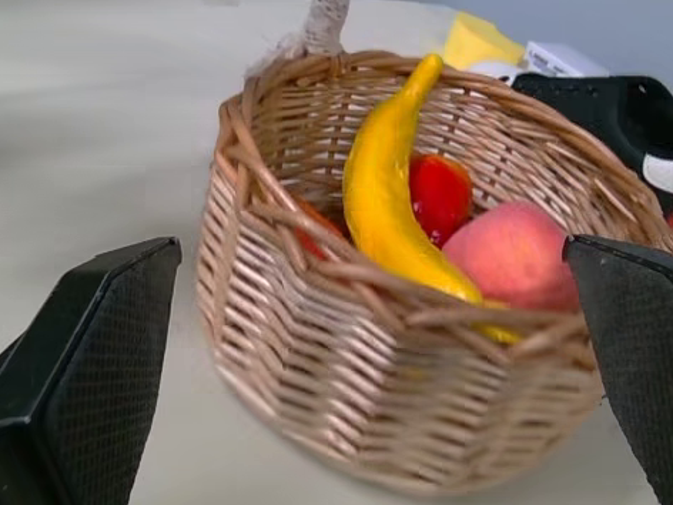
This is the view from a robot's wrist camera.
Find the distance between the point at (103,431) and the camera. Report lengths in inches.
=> 2.6 inches
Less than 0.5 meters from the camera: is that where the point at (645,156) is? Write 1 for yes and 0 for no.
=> 1
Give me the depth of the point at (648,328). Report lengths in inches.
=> 3.1 inches
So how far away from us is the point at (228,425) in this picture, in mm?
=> 222 millimeters
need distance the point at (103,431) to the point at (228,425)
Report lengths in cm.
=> 16.2 centimeters
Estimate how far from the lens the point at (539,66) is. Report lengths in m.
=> 0.654 meters
